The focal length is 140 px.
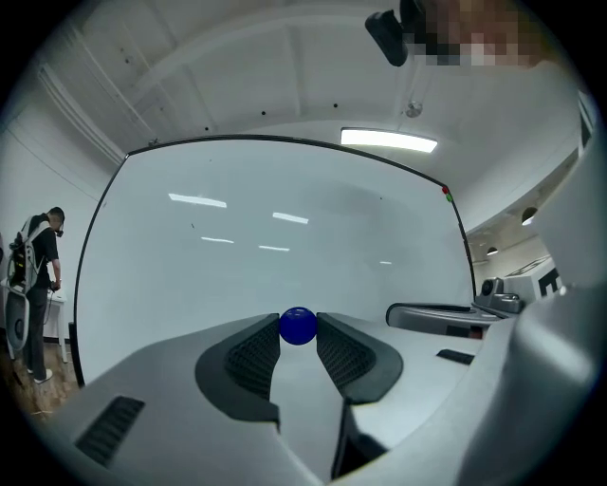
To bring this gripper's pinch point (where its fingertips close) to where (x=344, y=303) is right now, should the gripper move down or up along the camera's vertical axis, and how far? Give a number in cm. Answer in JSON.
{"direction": "down", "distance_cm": 4.5}

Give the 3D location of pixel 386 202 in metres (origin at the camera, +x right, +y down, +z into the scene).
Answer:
(0.190, -0.093, 0.297)

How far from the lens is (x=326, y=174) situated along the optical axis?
29.3cm

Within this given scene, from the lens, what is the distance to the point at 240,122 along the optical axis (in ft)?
5.934

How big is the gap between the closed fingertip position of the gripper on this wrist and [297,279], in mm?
111

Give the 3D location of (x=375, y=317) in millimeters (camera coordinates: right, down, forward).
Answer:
(124, 129, 217)

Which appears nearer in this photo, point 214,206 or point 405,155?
point 214,206

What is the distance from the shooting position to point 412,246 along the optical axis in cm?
27.3

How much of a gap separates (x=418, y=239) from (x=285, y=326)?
0.344 meters

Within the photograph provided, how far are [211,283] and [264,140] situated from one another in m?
0.334

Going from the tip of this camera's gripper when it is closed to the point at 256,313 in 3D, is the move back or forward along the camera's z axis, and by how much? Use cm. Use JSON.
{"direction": "forward", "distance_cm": 8.5}

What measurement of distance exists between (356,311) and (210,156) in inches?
17.40

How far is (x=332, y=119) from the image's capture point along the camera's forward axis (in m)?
1.733

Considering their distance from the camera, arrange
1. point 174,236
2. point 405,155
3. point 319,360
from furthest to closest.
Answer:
point 405,155 → point 174,236 → point 319,360

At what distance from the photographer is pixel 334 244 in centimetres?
24.6

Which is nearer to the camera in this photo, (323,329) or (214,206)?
(323,329)

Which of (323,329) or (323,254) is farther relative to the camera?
(323,254)

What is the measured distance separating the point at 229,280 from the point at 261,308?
0.217 ft

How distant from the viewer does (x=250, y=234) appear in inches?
9.02

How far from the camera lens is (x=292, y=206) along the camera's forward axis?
256 mm

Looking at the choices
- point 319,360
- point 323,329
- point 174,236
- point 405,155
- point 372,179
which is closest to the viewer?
point 323,329

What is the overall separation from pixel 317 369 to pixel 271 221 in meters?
0.254

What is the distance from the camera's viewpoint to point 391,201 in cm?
30.1

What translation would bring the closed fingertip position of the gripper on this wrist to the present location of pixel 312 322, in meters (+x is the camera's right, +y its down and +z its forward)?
(-0.001, 0.009, -0.005)

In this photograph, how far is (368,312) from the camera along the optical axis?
8.58 inches

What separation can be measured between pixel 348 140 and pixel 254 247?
1677mm

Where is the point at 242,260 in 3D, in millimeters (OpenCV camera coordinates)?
(-97, 28, 215)
